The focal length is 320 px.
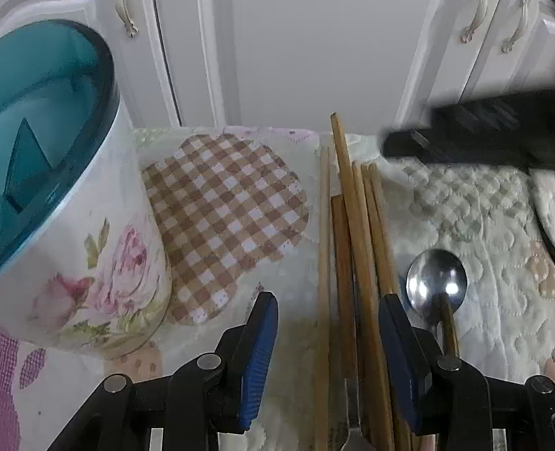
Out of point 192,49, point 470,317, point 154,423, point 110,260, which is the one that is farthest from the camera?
point 192,49

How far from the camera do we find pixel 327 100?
0.443 meters

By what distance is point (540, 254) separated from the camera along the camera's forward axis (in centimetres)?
17.6

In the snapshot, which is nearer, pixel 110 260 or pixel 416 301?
pixel 110 260

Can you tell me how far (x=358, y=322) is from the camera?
16.1cm

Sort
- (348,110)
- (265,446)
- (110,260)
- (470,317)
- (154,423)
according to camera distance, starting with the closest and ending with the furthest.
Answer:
(154,423), (110,260), (265,446), (470,317), (348,110)

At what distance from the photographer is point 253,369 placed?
8.3cm

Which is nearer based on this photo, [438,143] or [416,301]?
[438,143]

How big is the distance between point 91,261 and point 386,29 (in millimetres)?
407

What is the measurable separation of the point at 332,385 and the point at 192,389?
9.7cm

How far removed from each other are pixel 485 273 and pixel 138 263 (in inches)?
7.75

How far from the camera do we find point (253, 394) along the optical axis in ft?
0.257

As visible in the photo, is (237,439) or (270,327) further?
(237,439)

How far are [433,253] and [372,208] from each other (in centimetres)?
5.0

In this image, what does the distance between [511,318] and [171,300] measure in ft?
0.676

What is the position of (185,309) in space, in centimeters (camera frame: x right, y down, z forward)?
(-5.2, 4.6, 17.1)

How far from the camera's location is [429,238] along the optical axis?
18.9 centimetres

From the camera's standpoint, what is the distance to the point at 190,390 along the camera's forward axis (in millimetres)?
70

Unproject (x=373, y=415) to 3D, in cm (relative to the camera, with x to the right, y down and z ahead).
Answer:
(4.3, 9.3, 13.1)

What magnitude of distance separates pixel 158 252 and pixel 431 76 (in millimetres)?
432

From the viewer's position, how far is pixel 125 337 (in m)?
0.139

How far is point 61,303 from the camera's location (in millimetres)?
88

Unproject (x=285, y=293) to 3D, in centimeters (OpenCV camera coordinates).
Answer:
(0.4, 3.7, 17.4)
